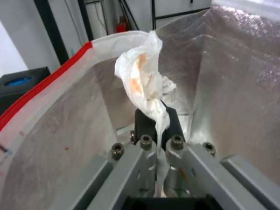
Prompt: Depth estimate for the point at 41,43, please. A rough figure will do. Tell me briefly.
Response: Roughly 72 cm from the viewpoint.

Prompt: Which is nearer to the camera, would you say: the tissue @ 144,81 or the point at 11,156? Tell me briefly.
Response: Looks like the tissue @ 144,81.

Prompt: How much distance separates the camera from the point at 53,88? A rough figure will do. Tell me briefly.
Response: 18 cm or so.

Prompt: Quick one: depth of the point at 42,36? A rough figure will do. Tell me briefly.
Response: Roughly 73 cm.

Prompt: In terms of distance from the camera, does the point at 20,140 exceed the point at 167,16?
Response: No

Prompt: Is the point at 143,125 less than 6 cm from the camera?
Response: No

